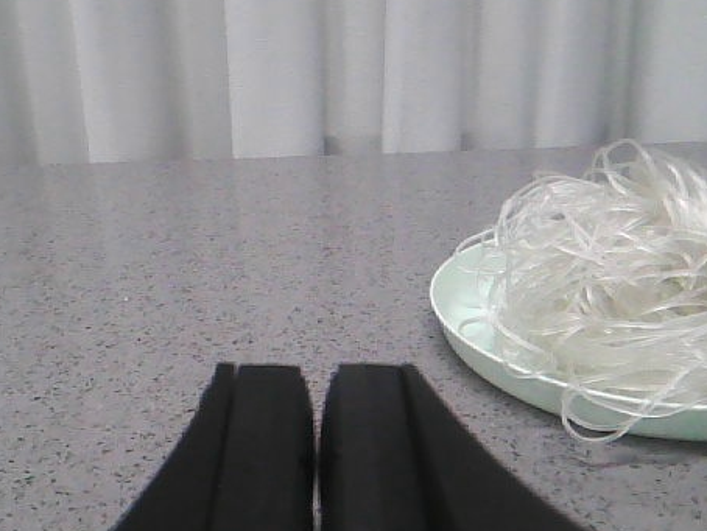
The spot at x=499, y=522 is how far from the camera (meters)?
0.08 m

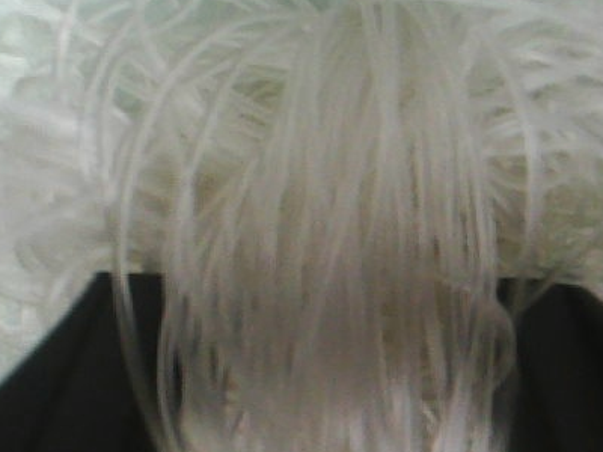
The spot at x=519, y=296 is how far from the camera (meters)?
0.10 m

